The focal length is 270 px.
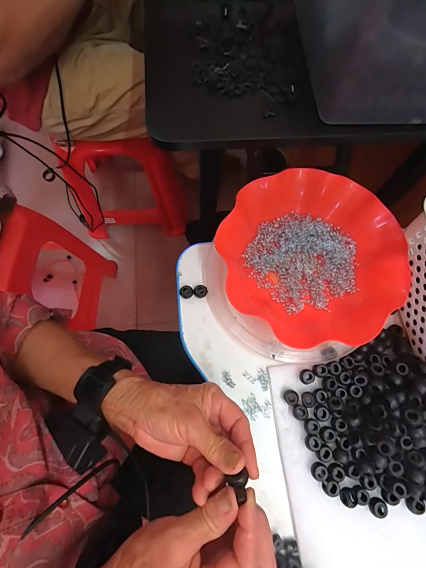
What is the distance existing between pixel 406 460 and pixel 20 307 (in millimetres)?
467

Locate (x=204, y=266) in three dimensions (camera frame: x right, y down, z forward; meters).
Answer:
(-0.013, -0.025, 0.383)

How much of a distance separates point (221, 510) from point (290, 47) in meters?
0.545

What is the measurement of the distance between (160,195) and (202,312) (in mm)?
722

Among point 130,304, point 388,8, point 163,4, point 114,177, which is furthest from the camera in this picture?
point 114,177

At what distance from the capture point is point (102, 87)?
0.549 m

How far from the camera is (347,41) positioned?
265 mm

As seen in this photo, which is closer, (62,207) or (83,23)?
(83,23)

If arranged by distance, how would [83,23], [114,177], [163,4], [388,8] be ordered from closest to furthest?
[388,8] → [163,4] → [83,23] → [114,177]

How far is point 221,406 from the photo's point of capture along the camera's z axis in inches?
10.53

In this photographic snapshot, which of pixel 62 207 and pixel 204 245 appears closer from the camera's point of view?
pixel 204 245

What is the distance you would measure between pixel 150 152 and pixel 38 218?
0.348 m

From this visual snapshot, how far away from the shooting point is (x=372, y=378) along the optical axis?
0.318 metres

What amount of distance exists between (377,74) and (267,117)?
0.391ft

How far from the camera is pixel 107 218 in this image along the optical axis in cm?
100.6

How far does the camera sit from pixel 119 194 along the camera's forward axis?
126.0 cm

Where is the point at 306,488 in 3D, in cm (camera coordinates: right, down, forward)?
(10.4, 22.7, 30.4)

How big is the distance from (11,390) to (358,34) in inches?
17.69

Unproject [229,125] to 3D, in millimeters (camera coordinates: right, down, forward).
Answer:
(20, -194, 335)

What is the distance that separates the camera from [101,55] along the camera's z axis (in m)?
0.541

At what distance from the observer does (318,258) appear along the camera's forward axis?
38.3 centimetres

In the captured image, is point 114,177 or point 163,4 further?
point 114,177

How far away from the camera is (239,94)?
355 millimetres
